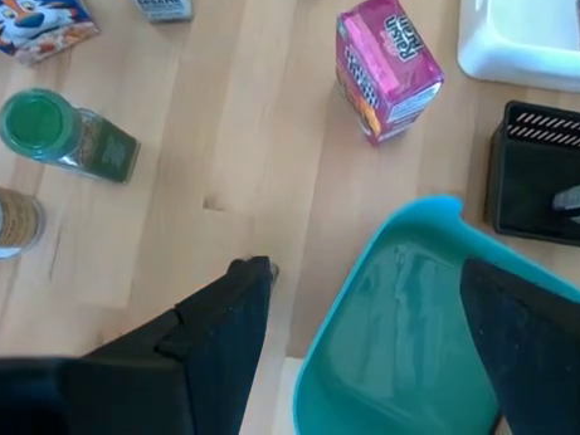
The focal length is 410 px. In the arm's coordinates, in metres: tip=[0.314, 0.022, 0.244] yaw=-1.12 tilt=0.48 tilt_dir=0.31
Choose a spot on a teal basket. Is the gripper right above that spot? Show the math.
Teal basket: at (393, 379)
Spot straight below the gripper: (322, 262)
Gap right in the picture ~ 0.062 m
Gap up in the picture ~ -0.101 m
Picture right, in the arm's axes = (cos(yaw), sin(yaw)) = (cos(-1.12), sin(-1.12)) = (0.436, -0.900)
Picture up, in the arm's axes = (-sin(yaw), cos(yaw)) = (0.900, 0.436)
Move = gap right * picture right + gap up * picture up = 0.062 * (0.436, -0.900) + (-0.101) * (0.900, 0.436) = (-0.064, -0.100) m
Target = tip + move = (0.314, 0.022) + (-0.064, -0.100) = (0.250, -0.078) m
Distance to move = sqrt((-0.064)**2 + (-0.100)**2) = 0.119 m
Lined up (within 0.02 m)? 0.119 >= 0.02, so no
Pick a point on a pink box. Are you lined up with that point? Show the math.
Pink box: at (390, 77)
Spot straight below the gripper: (322, 262)
Gap right in the picture ~ 0.037 m
Gap up in the picture ~ 0.117 m
Picture right, in the arm's axes = (cos(yaw), sin(yaw)) = (cos(-1.12), sin(-1.12)) = (0.436, -0.900)
Picture up, in the arm's axes = (-sin(yaw), cos(yaw)) = (0.900, 0.436)
Move = gap right * picture right + gap up * picture up = 0.037 * (0.436, -0.900) + 0.117 * (0.900, 0.436) = (0.121, 0.018) m
Target = tip + move = (0.314, 0.022) + (0.121, 0.018) = (0.435, 0.040) m
Distance to move = sqrt(0.121**2 + 0.018**2) = 0.122 m
Lined up (within 0.02 m)? 0.122 >= 0.02, so no
